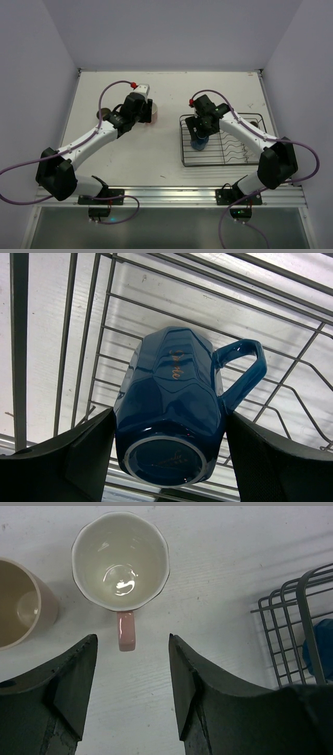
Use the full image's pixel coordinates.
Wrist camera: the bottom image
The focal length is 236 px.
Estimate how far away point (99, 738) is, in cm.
29.4
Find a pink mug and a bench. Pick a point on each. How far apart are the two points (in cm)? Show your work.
Pink mug: at (120, 562), depth ≈ 29.3 cm
Bench: at (237, 514), depth ≈ 32.2 cm
Gap across the image ≈ 17.4 cm
Depth gap = 32.2 - 29.3 = 2.9 cm
Total distance = √(gap across the image² + depth gap²) = √(17.4² + 2.9²) = 17.6 cm
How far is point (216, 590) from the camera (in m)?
0.315
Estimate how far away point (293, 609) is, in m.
0.325
